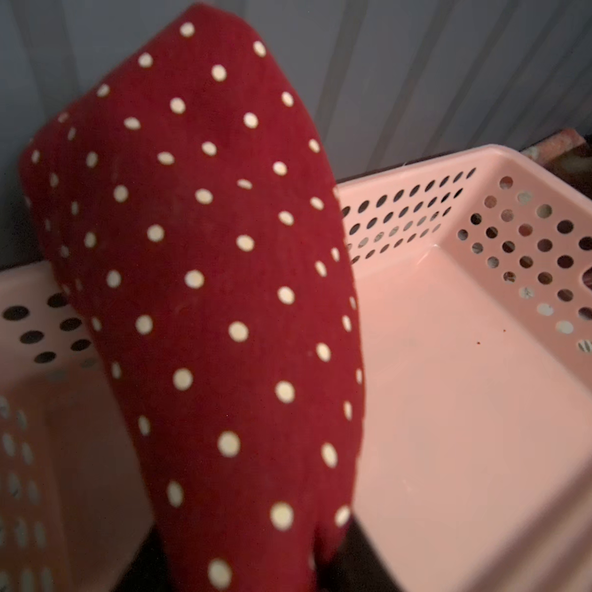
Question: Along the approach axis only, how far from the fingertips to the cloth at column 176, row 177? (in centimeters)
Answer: 2.1 centimeters.

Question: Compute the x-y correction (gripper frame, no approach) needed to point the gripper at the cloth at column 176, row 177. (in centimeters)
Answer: Left by 1.8 centimeters and up by 7.6 centimeters.

